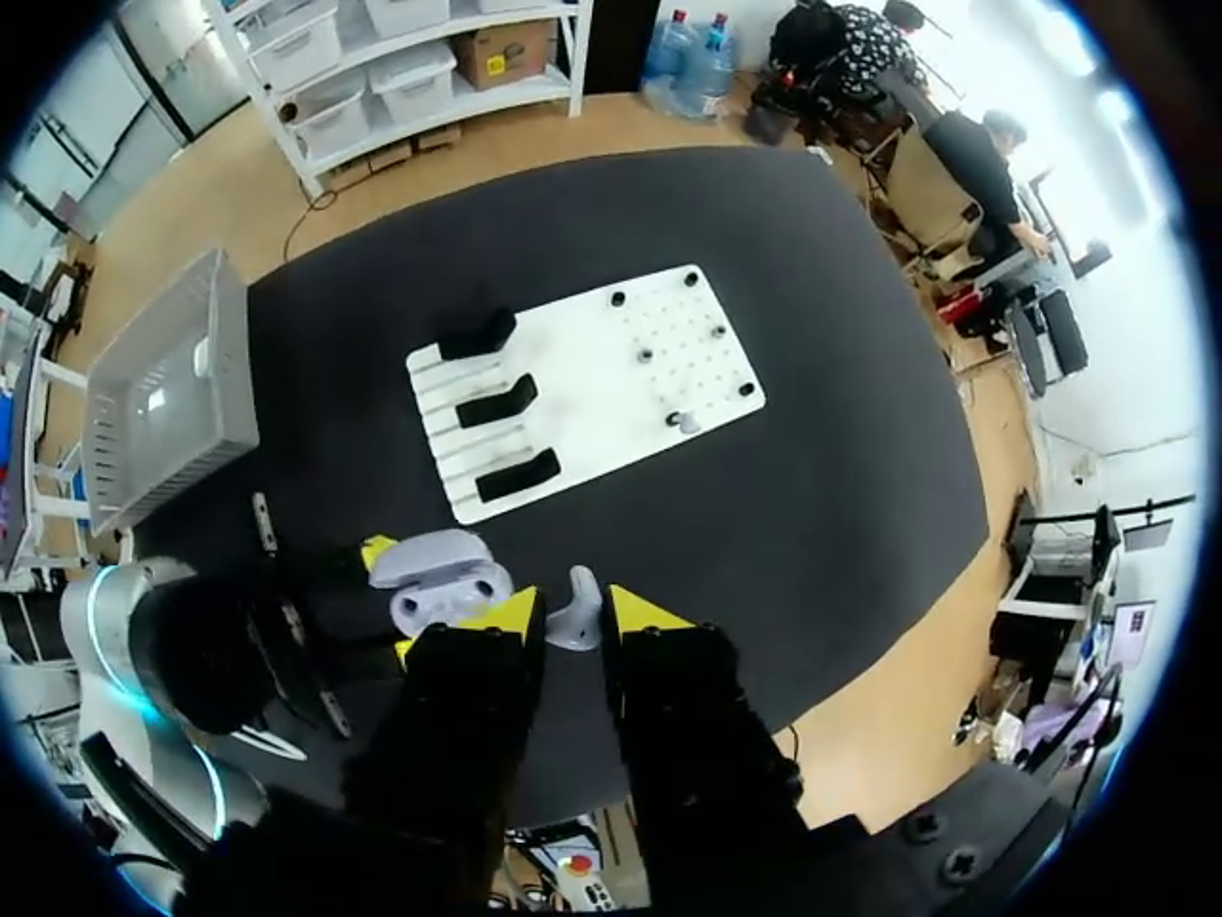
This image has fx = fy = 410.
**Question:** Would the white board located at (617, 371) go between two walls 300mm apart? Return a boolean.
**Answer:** true

